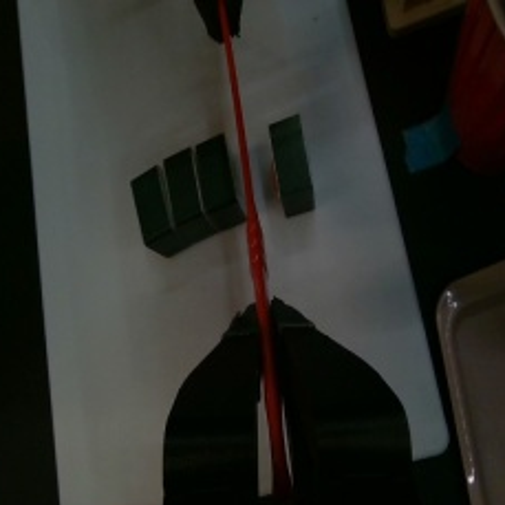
For the block seen at (292, 162), the width is 1.8 cm.
The block seen at (292, 162) sits 21.0 cm from the camera.
